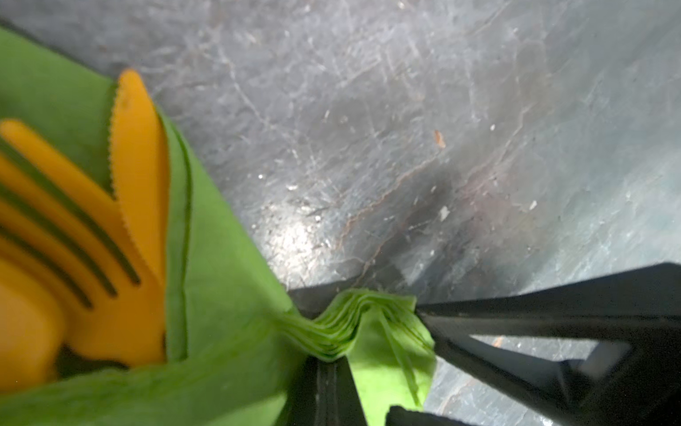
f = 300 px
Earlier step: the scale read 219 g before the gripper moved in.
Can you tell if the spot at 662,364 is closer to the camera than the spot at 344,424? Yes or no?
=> No
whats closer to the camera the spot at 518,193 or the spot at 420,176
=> spot at 420,176
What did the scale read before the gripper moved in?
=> The scale read 219 g.
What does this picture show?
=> A black gripper is pinching the edge of a folded napkin that holds plastic cutlery, above a scuffed metallic-looking surface.
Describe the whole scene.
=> A folded green napkin with orange plastic cutlery tucked into it lies on the left side of the view. Black gripper fingers at the bottom and right are squeezing a bunched part of the napkin. The surface behind is grey, shiny and scratched, with small specks of debris on it.
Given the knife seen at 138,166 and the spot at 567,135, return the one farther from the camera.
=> spot at 567,135
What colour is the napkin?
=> Bright green
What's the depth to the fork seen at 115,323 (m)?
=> 0.06
